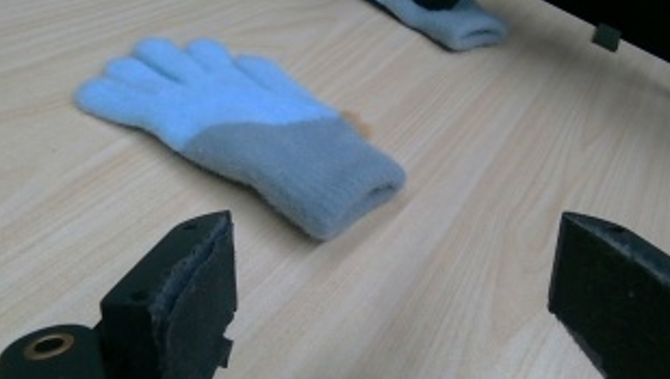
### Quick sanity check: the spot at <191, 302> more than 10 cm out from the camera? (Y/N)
N.

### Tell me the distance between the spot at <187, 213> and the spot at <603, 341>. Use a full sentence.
A straight line from the spot at <187, 213> to the spot at <603, 341> would be 13.7 cm long.

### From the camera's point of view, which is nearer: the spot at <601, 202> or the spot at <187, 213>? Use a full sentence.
In the depth comparison of the spot at <601, 202> and the spot at <187, 213>, the closer one is the spot at <187, 213>.

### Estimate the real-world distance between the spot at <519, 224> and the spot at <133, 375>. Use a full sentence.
The straight-line distance between the spot at <519, 224> and the spot at <133, 375> is 18.0 cm.

